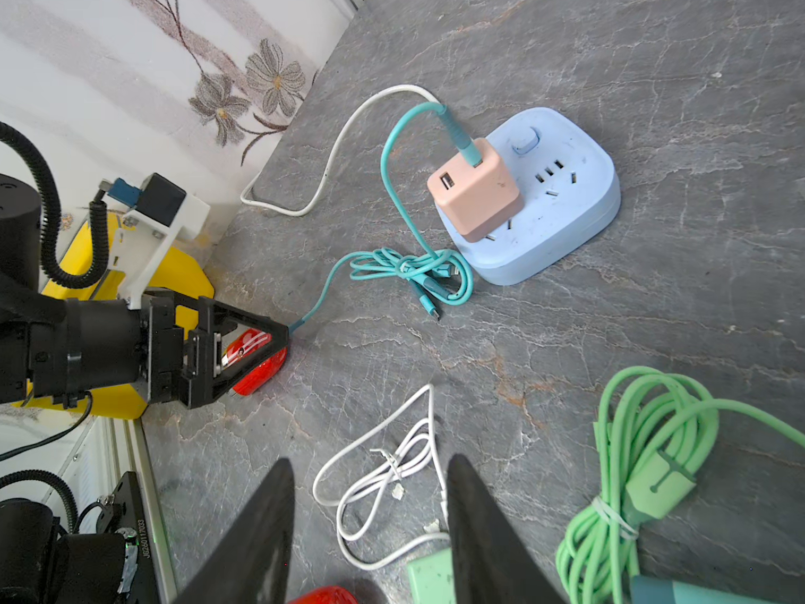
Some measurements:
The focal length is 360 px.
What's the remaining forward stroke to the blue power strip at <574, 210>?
13.4 cm
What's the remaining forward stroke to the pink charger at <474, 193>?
13.4 cm
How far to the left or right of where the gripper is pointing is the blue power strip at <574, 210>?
11.6 cm right
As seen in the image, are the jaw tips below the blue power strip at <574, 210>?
yes
